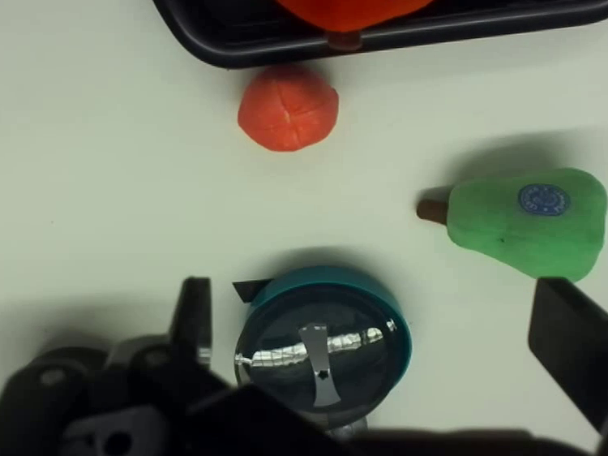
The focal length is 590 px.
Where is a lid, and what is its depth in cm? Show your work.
Position in the image: (321, 350)
Endpoints: (252, 308), (393, 385)
Size in the image = sqrt((393 - 252)^2 + (385 - 308)^2) = 161 px
Physical size: about 10.9 cm
Depth = focal length * physical size / size in the image = 590 * 10.9 / 161 = 39.9 cm
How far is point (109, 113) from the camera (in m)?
0.355
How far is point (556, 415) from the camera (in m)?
0.451
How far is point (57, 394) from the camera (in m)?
0.103
